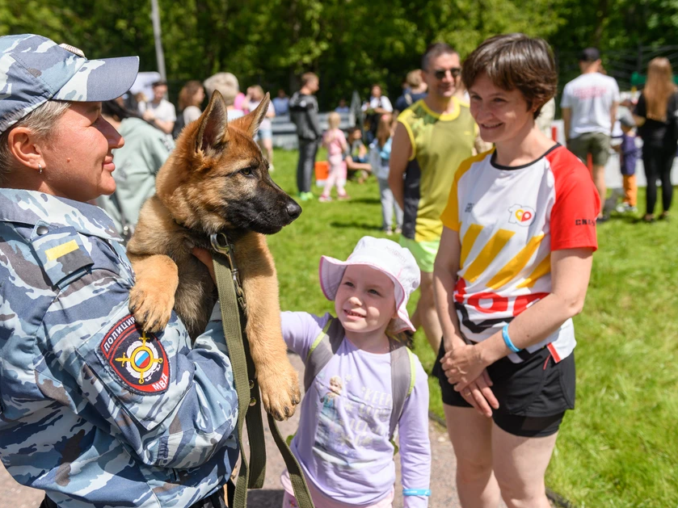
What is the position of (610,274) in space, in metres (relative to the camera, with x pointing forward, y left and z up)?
(6.67, -3.31, -0.25)

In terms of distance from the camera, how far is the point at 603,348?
497 cm

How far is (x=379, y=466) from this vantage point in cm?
231

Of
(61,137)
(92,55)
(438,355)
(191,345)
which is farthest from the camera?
(92,55)

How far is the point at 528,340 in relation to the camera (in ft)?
7.12

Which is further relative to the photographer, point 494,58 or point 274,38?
point 274,38

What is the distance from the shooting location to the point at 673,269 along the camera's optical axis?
682cm

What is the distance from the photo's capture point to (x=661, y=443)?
3675mm

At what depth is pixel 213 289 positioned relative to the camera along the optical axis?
2.11 meters

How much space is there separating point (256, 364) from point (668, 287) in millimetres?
6027

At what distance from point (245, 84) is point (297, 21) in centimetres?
520

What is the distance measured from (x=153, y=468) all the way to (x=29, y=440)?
0.32 meters

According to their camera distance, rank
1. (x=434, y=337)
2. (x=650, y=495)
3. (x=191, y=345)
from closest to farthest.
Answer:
1. (x=191, y=345)
2. (x=650, y=495)
3. (x=434, y=337)

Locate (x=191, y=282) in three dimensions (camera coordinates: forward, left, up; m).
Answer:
(2.08, 0.58, -0.11)

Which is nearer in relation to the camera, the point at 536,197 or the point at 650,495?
the point at 536,197

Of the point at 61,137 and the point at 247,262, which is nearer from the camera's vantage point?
the point at 61,137

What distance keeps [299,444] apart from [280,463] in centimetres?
138

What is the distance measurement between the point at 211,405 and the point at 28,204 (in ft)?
2.35

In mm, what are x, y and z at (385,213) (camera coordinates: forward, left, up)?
(9310, -793, 699)

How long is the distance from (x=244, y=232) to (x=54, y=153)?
1005mm

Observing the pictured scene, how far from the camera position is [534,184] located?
2225mm

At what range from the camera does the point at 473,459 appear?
8.31ft

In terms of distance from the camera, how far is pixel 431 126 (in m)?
4.26
